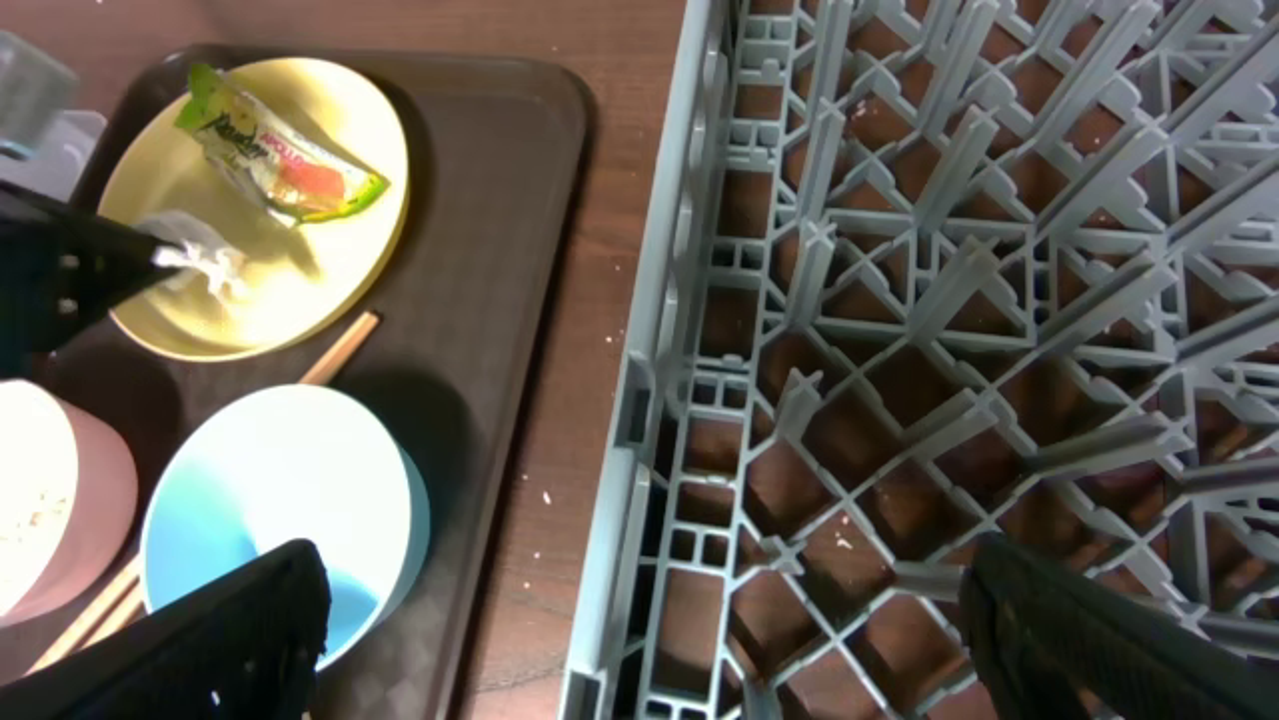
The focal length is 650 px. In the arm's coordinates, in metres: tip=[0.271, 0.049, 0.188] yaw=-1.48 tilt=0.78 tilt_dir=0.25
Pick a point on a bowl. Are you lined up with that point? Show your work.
Bowl: pixel (68, 477)
Where the gripper would land if lowered straight down: (701, 590)
Error right in the picture ≈ -0.278 m
Error up in the picture ≈ 0.044 m
Picture right, in the arm's axes = (cos(yaw), sin(yaw)) = (cos(-1.48), sin(-1.48)) = (0.091, -0.996)
Picture up, in the arm's axes = (-sin(yaw), cos(yaw)) = (0.996, 0.091)
Move = error right × picture right + error up × picture up = -0.278 × (0.091, -0.996) + 0.044 × (0.996, 0.091) = (0.019, 0.281) m
Goal = tip + move = (0.271, 0.049) + (0.019, 0.281) = (0.290, 0.330) m
Distance to move = √(0.019² + 0.281²) = 0.282 m
Lined up (within 0.02 m)? 0.282 ≥ 0.02, so no
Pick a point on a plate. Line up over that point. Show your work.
Plate: pixel (316, 261)
Where the gripper would land if lowered straight down: (701, 590)
Error right in the picture ≈ -0.205 m
Error up in the picture ≈ 0.166 m
Picture right, in the arm's axes = (cos(yaw), sin(yaw)) = (cos(-1.48), sin(-1.48)) = (0.091, -0.996)
Picture up, in the arm's axes = (-sin(yaw), cos(yaw)) = (0.996, 0.091)
Move = error right × picture right + error up × picture up = -0.205 × (0.091, -0.996) + 0.166 × (0.996, 0.091) = (0.147, 0.219) m
Goal = tip + move = (0.271, 0.049) + (0.147, 0.219) = (0.418, 0.268) m
Distance to move = √(0.147² + 0.219²) = 0.264 m
Lined up before the move (within 0.02 m)? 0.264 ≥ 0.02, so no
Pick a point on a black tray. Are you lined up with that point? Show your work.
Black tray: pixel (490, 111)
Where the gripper would land if lowered straight down: (701, 590)
Error right in the picture ≈ -0.113 m
Error up in the picture ≈ 0.256 m
Picture right, in the arm's axes = (cos(yaw), sin(yaw)) = (cos(-1.48), sin(-1.48)) = (0.091, -0.996)
Picture up, in the arm's axes = (-sin(yaw), cos(yaw)) = (0.996, 0.091)
Move = error right × picture right + error up × picture up = -0.113 × (0.091, -0.996) + 0.256 × (0.996, 0.091) = (0.245, 0.136) m
Goal = tip + move = (0.271, 0.049) + (0.245, 0.136) = (0.516, 0.185) m
Distance to move = √(0.245² + 0.136²) = 0.280 m
Lined up (within 0.02 m)? 0.280 ≥ 0.02, so no
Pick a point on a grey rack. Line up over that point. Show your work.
Grey rack: pixel (1162, 69)
Where the gripper would land if lowered straight down: (701, 590)
Error right in the picture ≈ 0.221 m
Error up in the picture ≈ 0.231 m
Picture right, in the arm's axes = (cos(yaw), sin(yaw)) = (cos(-1.48), sin(-1.48)) = (0.091, -0.996)
Picture up, in the arm's axes = (-sin(yaw), cos(yaw)) = (0.996, 0.091)
Move = error right × picture right + error up × picture up = 0.221 × (0.091, -0.996) + 0.231 × (0.996, 0.091) = (0.250, -0.199) m
Goal = tip + move = (0.271, 0.049) + (0.250, -0.199) = (0.521, -0.150) m
Distance to move = √(0.250² + (-0.199)²) = 0.320 m
Lined up before the move (within 0.02 m)? 0.320 ≥ 0.02, so no
